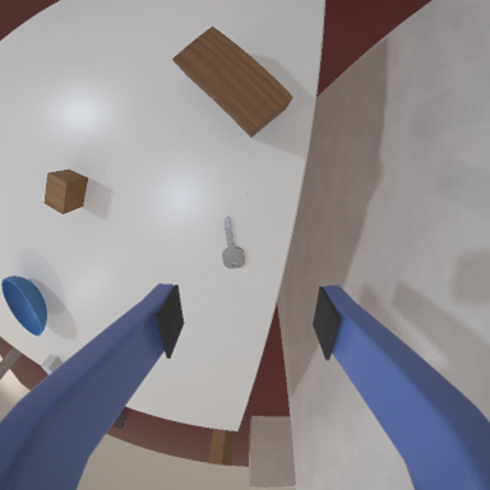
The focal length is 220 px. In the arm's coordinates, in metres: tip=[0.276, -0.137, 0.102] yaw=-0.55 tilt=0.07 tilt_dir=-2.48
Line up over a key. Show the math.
Key: at (231, 249)
Spot straight below the gripper: (251, 236)
Gap right in the picture ≈ -0.018 m
Gap up in the picture ≈ -0.012 m
Picture right, in the arm's axes = (cos(yaw), sin(yaw)) = (cos(-0.55), sin(-0.55)) = (0.853, -0.523)
Picture up, in the arm's axes = (-sin(yaw), cos(yaw)) = (0.523, 0.853)
Move = gap right × picture right + gap up × picture up = -0.018 × (0.853, -0.523) + (-0.012) × (0.523, 0.853) = (-0.022, -0.001) m
Target = tip + move = (0.276, -0.137) + (-0.022, -0.001) = (0.254, -0.138) m
Length of the move = √((-0.022)² + (-0.001)²) = 0.022 m
Lined up before moving (within 0.02 m)? 0.022 ≥ 0.02, so no
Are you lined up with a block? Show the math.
Block: at (234, 81)
Spot straight below the gripper: (251, 236)
Gap right in the picture ≈ -0.012 m
Gap up in the picture ≈ 0.124 m
Picture right, in the arm's axes = (cos(yaw), sin(yaw)) = (cos(-0.55), sin(-0.55)) = (0.853, -0.523)
Picture up, in the arm's axes = (-sin(yaw), cos(yaw)) = (0.523, 0.853)
Move = gap right × picture right + gap up × picture up = -0.012 × (0.853, -0.523) + 0.124 × (0.523, 0.853) = (0.055, 0.112) m
Target = tip + move = (0.276, -0.137) + (0.055, 0.112) = (0.331, -0.025) m
Length of the move = √(0.055² + 0.112²) = 0.125 m
Lined up (within 0.02 m)? 0.125 ≥ 0.02, so no
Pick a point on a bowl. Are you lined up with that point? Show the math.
Bowl: at (23, 306)
Spot straight below the gripper: (251, 236)
Gap right in the picture ≈ -0.404 m
Gap up in the picture ≈ -0.127 m
Picture right, in the arm's axes = (cos(yaw), sin(yaw)) = (cos(-0.55), sin(-0.55)) = (0.853, -0.523)
Picture up, in the arm's axes = (-sin(yaw), cos(yaw)) = (0.523, 0.853)
Move = gap right × picture right + gap up × picture up = -0.404 × (0.853, -0.523) + (-0.127) × (0.523, 0.853) = (-0.411, 0.103) m
Target = tip + move = (0.276, -0.137) + (-0.411, 0.103) = (-0.135, -0.034) m
Length of the move = √((-0.411)² + 0.103²) = 0.424 m
Lined up (within 0.02 m)? 0.424 ≥ 0.02, so no
